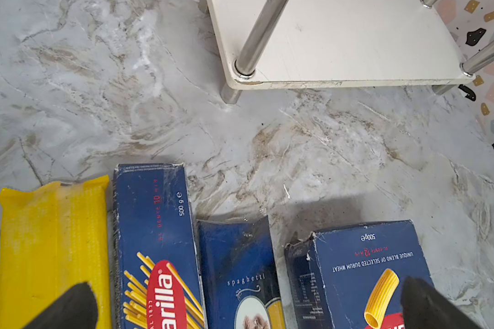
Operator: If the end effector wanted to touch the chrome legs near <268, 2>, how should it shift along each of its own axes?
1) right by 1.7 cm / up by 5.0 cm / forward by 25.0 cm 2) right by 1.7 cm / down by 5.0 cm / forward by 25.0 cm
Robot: 1
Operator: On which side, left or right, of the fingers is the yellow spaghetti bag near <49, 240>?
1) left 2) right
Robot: 1
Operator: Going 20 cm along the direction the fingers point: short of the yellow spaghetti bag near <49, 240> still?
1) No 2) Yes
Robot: 1
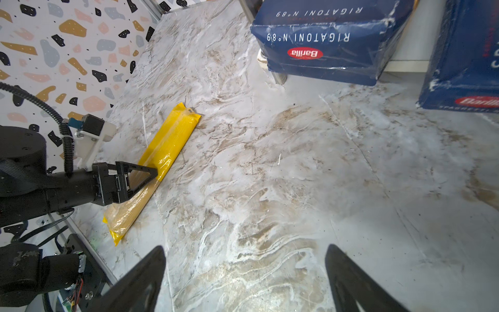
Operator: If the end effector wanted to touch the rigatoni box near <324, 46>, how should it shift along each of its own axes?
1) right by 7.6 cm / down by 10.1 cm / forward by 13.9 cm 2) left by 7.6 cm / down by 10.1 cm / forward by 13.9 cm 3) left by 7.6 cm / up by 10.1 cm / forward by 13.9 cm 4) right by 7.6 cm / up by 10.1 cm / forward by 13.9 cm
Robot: 4
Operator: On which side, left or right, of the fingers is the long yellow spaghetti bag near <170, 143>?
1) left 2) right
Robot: 1
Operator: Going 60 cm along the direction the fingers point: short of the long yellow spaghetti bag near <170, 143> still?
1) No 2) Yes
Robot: 1
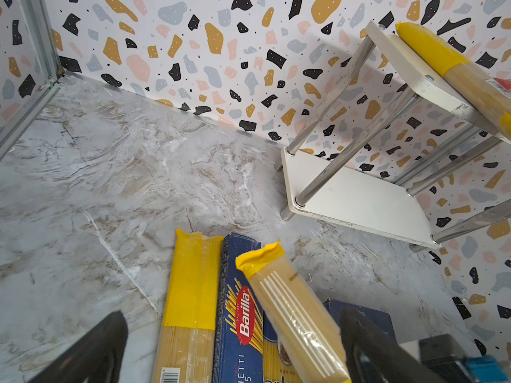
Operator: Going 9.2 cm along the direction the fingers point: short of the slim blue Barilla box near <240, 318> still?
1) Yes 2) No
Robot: 1
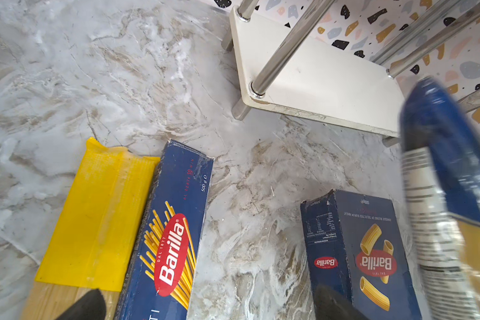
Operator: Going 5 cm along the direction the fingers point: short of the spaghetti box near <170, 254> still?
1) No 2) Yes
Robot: 2
